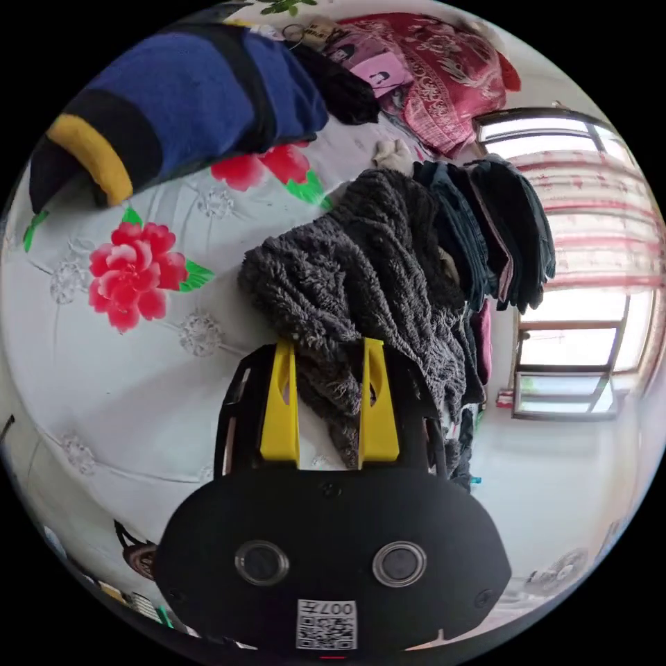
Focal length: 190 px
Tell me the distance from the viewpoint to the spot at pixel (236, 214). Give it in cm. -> around 15 cm
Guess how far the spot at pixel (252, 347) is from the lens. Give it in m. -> around 0.16 m
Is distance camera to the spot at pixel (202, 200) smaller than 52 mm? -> no
